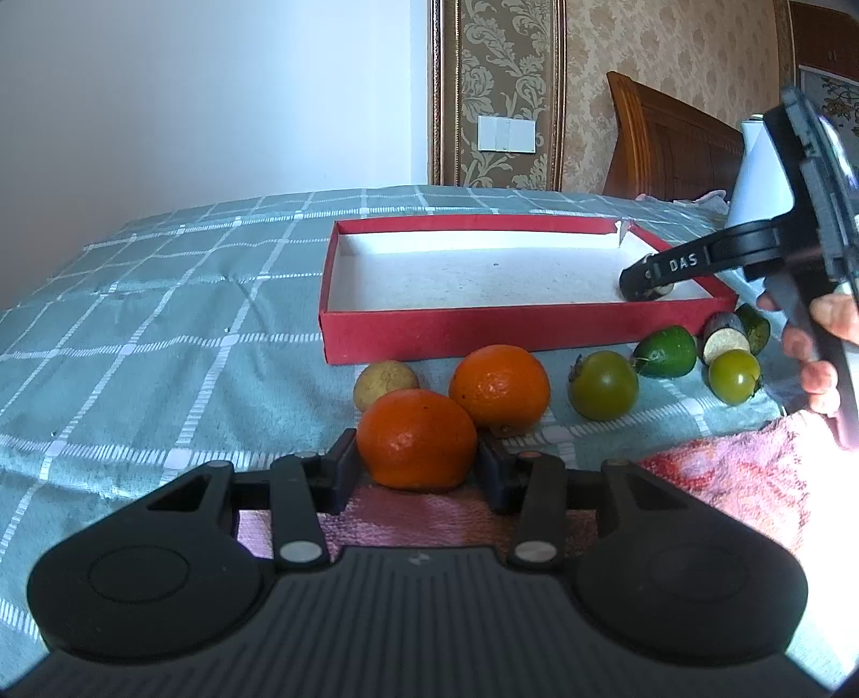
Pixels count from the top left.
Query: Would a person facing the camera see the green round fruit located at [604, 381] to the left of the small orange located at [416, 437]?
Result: Yes.
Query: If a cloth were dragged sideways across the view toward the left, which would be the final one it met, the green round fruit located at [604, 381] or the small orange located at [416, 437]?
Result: The small orange.
